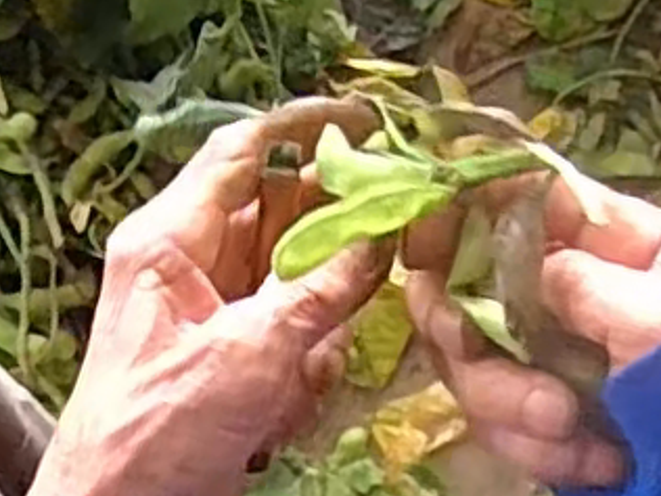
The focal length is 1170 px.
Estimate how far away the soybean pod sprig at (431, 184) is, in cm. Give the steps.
Opposite edges: (324, 127), (601, 220)
Actual size ≈ 7.5 cm
Apparent size = √((601 - 324)² + (220 - 127)²) = 292 px
Distance from the camera = focal length · actual size / apparent size = 1170 · 7.5 / 292 = 30.1 cm
